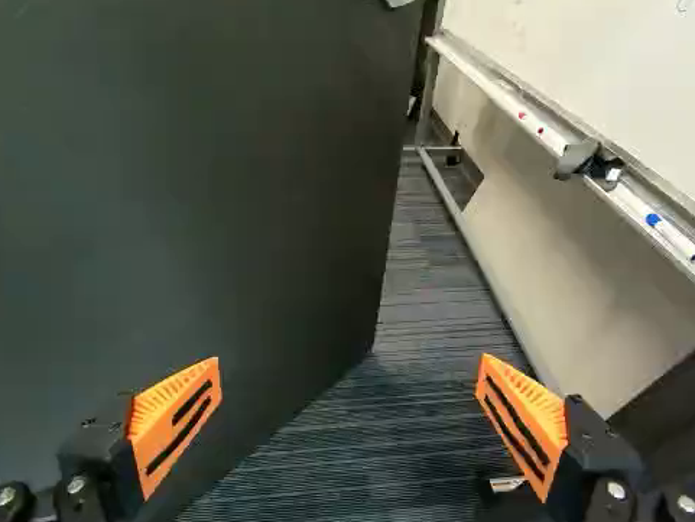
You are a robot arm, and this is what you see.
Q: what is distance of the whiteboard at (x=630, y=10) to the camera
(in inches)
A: 29.0 in
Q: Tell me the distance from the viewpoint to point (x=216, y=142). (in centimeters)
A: 45.9 cm
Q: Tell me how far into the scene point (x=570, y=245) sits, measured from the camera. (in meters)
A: 1.098 m
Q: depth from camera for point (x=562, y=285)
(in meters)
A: 1.113 m
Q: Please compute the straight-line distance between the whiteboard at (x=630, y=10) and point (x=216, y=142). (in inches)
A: 34.5 in
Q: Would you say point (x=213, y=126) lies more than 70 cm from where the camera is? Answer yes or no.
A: no
